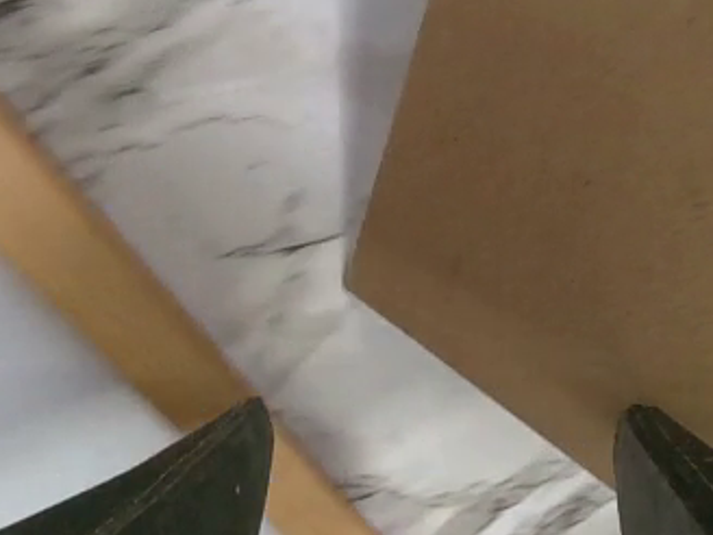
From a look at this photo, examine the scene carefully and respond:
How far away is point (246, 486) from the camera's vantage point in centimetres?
13.7

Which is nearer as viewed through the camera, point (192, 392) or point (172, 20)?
point (172, 20)

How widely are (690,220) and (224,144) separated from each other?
0.08m

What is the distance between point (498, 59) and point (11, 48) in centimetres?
7.4

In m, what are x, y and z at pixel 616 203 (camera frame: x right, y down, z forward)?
(0.040, -0.010, 0.128)

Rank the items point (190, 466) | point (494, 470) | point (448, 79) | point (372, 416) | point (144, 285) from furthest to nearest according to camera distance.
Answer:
point (494, 470), point (372, 416), point (144, 285), point (448, 79), point (190, 466)

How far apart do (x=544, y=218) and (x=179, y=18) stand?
0.07 meters

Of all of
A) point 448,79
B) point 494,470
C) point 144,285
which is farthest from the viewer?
point 494,470

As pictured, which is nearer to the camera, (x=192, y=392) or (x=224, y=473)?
(x=224, y=473)

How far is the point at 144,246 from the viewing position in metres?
0.16

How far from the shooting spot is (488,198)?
5.76 inches

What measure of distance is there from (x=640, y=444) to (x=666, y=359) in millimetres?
17

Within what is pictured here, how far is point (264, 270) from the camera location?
173 millimetres

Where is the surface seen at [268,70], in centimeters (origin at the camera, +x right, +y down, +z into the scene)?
(-1.5, -3.5, 15.7)

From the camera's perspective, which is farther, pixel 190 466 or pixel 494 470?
pixel 494 470

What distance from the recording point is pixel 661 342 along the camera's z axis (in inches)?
5.13

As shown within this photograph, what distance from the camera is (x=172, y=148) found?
0.512ft

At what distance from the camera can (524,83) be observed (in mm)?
132

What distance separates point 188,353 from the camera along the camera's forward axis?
0.17 meters

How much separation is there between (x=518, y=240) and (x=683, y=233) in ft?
0.10

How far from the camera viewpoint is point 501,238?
0.15 meters

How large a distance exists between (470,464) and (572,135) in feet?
0.39

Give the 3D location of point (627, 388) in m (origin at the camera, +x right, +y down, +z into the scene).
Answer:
(0.046, 0.021, 0.140)
